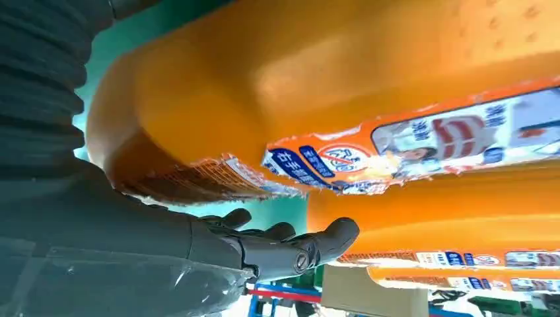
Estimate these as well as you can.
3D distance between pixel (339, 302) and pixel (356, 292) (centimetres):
5
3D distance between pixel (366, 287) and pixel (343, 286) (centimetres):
6
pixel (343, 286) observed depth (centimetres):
71
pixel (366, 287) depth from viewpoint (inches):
27
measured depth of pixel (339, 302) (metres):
0.69
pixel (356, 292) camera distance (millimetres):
685
